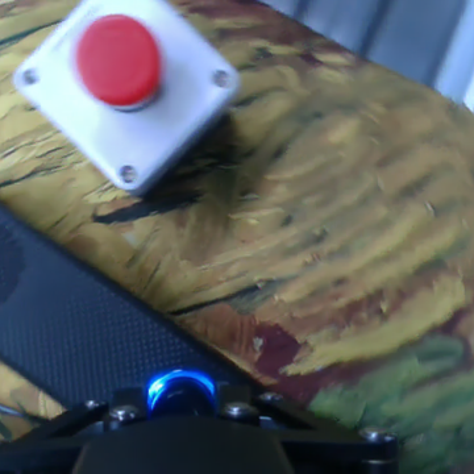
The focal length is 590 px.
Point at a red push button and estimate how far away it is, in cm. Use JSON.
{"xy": [119, 58], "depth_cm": 22.2}
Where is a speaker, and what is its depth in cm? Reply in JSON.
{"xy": [58, 321], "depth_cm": 26.4}
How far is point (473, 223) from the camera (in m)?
0.315
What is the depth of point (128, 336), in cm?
26.4
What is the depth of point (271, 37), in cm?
31.7
